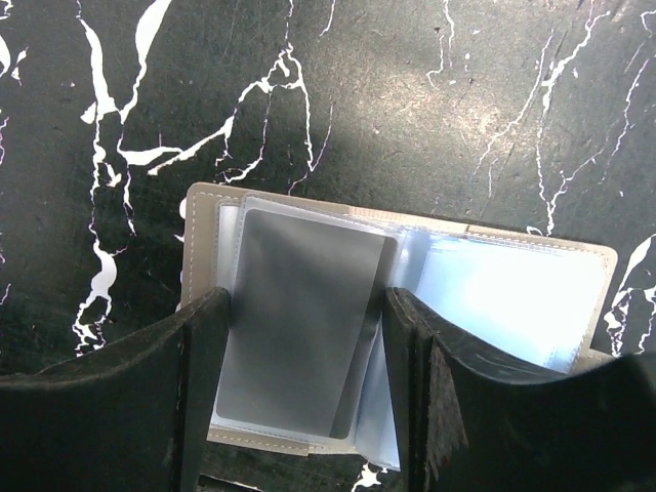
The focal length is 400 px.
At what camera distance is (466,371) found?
0.226 ft

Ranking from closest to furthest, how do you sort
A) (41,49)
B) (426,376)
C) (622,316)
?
(426,376) → (41,49) → (622,316)

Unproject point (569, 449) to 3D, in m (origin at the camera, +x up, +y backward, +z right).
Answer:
(-0.022, -0.045, 0.027)

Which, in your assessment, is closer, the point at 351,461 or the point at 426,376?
the point at 426,376

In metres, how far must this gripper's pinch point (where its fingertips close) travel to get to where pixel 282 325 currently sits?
0.014

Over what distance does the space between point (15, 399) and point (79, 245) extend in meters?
0.124

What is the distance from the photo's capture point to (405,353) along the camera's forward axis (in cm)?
10.8

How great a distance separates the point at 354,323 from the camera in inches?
5.73

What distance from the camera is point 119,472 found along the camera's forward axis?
0.220ft

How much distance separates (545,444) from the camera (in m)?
0.049

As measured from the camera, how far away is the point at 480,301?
143 millimetres

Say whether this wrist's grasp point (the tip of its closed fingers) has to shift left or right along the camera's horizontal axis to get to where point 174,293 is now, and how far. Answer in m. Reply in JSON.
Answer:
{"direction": "left", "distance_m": 0.051}

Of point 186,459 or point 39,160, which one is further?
point 39,160

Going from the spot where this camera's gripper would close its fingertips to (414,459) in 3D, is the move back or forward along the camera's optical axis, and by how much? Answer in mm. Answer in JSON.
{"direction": "back", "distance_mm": 49}

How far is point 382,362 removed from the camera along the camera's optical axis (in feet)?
0.495

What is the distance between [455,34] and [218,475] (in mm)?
200

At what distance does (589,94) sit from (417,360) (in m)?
0.112

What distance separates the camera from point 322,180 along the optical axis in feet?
0.472

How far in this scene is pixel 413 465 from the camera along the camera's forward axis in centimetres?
10.0

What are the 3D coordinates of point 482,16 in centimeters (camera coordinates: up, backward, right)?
(7.6, -13.0, 5.0)

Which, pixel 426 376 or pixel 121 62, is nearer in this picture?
pixel 426 376

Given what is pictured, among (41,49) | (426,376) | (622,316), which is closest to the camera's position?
(426,376)

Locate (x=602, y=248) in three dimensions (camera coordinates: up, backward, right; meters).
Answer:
(0.000, -0.149, 0.102)

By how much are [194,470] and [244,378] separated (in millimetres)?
54

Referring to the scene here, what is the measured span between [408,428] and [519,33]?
5.04 inches

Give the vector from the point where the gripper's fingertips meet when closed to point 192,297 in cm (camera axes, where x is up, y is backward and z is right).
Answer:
(-0.2, -0.6, -4.5)

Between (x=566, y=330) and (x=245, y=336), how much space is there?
120 mm
